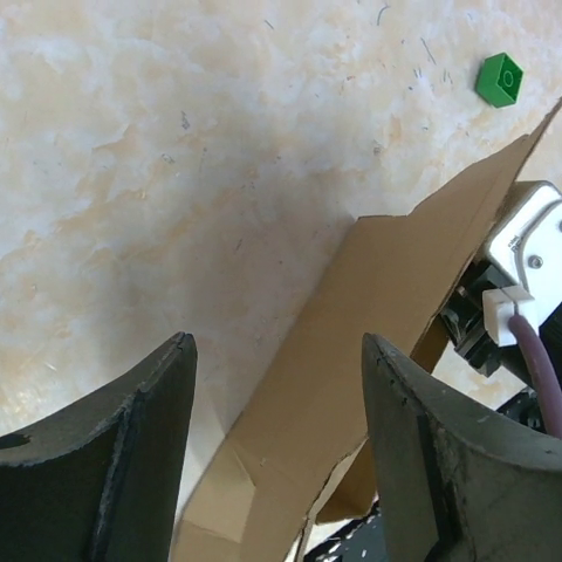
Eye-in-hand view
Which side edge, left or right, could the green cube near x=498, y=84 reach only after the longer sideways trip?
left
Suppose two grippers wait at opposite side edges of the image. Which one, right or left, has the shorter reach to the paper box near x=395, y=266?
right
